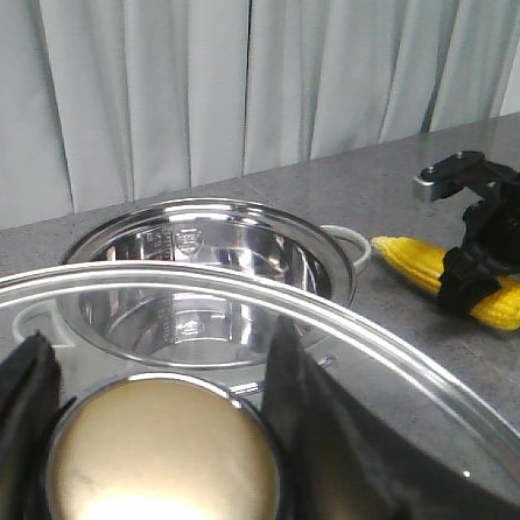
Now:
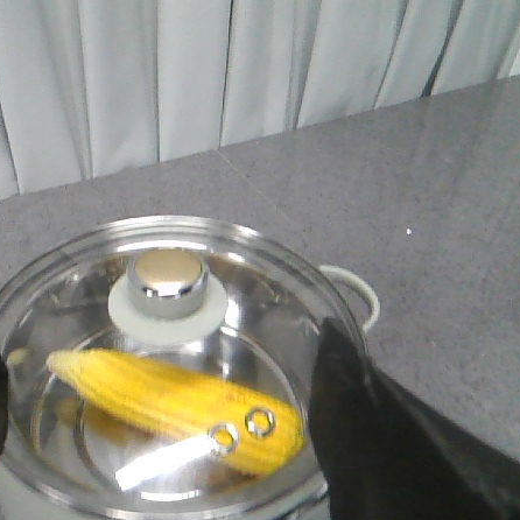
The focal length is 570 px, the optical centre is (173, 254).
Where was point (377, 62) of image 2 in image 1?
[376, 102]
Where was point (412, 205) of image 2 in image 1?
[412, 212]
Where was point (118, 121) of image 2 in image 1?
[156, 151]
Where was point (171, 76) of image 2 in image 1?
[200, 113]
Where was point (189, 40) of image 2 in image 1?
[214, 83]
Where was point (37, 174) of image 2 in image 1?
[89, 196]
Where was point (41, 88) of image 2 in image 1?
[95, 121]
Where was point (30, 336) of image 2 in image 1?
hidden
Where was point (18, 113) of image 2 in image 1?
[75, 142]
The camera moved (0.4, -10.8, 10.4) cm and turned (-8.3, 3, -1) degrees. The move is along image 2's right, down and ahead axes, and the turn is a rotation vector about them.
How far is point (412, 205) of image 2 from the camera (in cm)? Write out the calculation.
Same point in image 1: (412, 212)
Lens distortion: small
With the camera's turn undone = (412, 212) rotated by (8.3, -3, 1) degrees = (384, 133)
Shift in y = 133 − 205 = -72 px
Pixels from centre = 133 − 254 = -121 px
Depth = (focal length × move down − pixels from centre × move ahead) / shift = (570 × (-10.8) − (-121) × 10.4) / (-72) = (-6156 − (-1258.4)) / (-72) = -4897.6 / (-72) = 68.0 cm
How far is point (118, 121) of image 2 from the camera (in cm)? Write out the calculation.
Same point in image 1: (156, 151)
Lens distortion: small
With the camera's turn undone = (156, 151) rotated by (8.3, -3, 1) degrees = (127, 62)
Shift in y = 62 − 121 = -59 px
Pixels from centre = 62 − 254 = -192 px
Depth = (focal length × move down − pixels from centre × move ahead) / shift = (570 × (-10.8) − (-192) × 10.4) / (-59) = (-6156 − (-1996.8)) / (-59) = -4159.2 / (-59) = 70.5 cm
